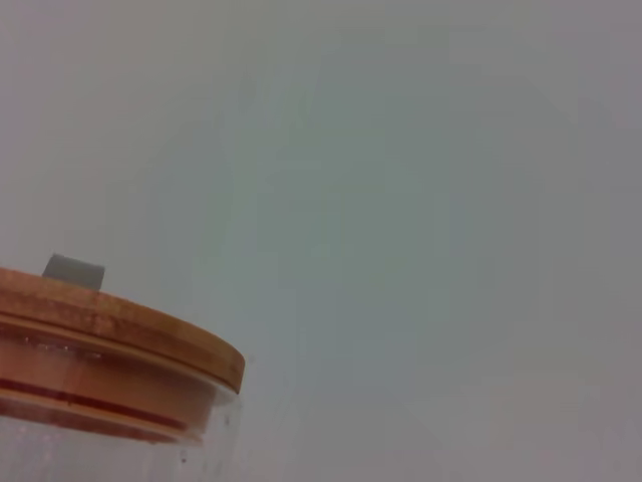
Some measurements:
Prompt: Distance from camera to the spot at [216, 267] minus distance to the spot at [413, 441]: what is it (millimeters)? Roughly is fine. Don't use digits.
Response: fifty-nine millimetres

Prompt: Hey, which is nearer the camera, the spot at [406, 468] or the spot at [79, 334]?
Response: the spot at [79, 334]

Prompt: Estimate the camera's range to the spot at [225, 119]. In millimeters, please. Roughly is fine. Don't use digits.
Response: four hundred forty-three millimetres

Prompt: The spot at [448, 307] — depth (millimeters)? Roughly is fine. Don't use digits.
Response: three hundred seventy-two millimetres

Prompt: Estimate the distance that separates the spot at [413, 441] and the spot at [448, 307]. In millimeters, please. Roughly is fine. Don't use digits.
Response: eighty-one millimetres

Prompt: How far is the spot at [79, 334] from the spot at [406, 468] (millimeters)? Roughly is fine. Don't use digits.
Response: two hundred twenty-five millimetres

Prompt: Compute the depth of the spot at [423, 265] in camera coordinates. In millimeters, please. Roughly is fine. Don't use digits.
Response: three hundred eighty-four millimetres

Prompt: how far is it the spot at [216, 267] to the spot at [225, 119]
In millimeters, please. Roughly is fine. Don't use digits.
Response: one hundred twelve millimetres

